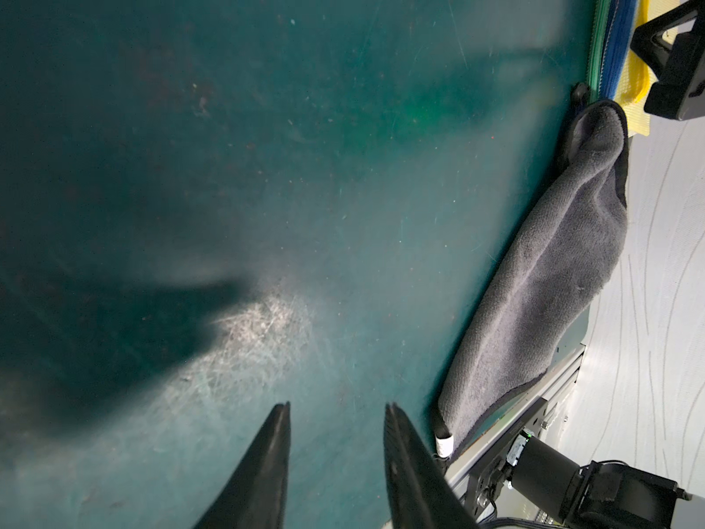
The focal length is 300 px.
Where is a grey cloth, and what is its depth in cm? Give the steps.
Pixel: (557, 265)
Edges: (466, 444), (626, 130)
Size in pixels = sqrt((626 - 466)^2 + (444 - 130)^2) = 352 px
Actual size ≈ 29.1 cm
Depth = focal length * actual size / size in pixels = 300 * 29.1 / 352 = 24.8 cm
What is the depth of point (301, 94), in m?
0.108
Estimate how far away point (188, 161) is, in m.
0.091
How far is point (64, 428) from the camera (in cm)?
8.7
